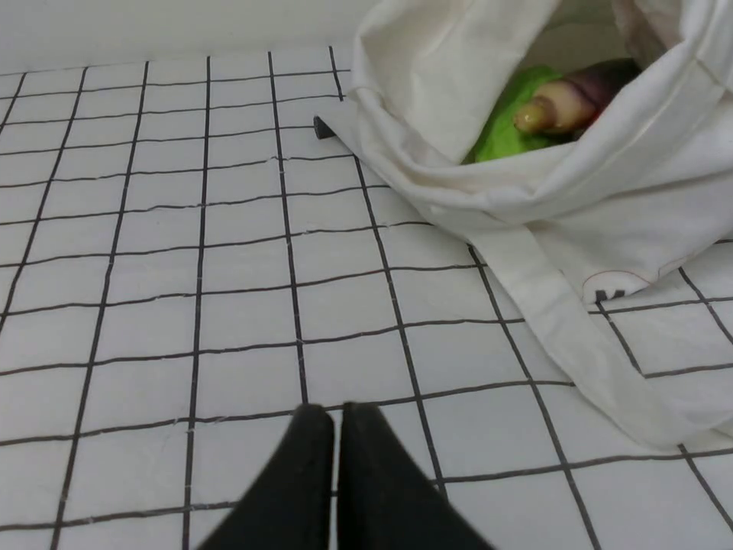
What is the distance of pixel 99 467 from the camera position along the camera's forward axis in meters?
0.261

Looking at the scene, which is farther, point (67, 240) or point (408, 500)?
point (67, 240)

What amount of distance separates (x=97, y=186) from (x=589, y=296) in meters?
0.279

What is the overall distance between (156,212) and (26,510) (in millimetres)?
182

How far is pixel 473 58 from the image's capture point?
0.357m

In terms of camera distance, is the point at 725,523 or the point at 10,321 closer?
the point at 725,523

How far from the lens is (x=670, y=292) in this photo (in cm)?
33.6

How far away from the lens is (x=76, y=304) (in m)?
0.328

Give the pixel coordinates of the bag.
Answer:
(631, 176)

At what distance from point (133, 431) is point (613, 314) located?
8.61 inches

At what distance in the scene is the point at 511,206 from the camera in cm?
29.7

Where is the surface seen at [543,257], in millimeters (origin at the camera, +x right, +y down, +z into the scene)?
(81, -8, 324)

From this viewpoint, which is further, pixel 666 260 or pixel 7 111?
pixel 7 111

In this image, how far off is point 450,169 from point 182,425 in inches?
6.23

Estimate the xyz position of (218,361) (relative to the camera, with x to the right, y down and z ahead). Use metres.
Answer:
(-0.065, 0.039, 0.302)

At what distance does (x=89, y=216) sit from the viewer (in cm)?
37.9

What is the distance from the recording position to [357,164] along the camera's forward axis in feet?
1.373

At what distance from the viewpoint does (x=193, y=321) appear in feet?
1.049
